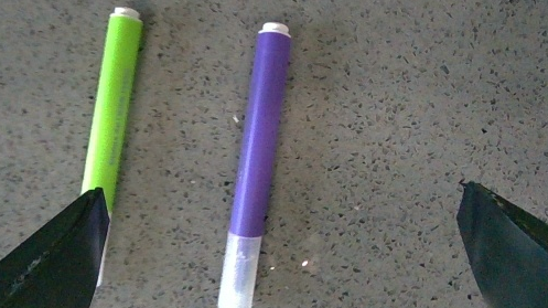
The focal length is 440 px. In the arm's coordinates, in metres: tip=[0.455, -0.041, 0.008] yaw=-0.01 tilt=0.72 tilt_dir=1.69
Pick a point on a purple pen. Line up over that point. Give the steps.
Purple pen: pixel (247, 227)
Going straight down, the gripper lands at: (275, 199)
Offset right in the image ≈ -0.012 m
Offset up in the image ≈ -0.013 m
Image right, in the arm's axes = (cos(yaw), sin(yaw)) = (cos(-0.01), sin(-0.01)) = (1.000, -0.010)
Image up, in the arm's axes = (-sin(yaw), cos(yaw)) = (0.010, 1.000)
Move = offset right * image right + offset up * image up = -0.012 * (1.000, -0.010) + (-0.013) * (0.010, 1.000) = (-0.012, -0.013) m
New position = tip + move = (0.455, -0.041) + (-0.012, -0.013) = (0.443, -0.054) m
Distance to move = sqrt((-0.012)^2 + (-0.013)^2) = 0.018 m
Lined up before moving (within 0.02 m)? 0.018 < 0.02, so yes
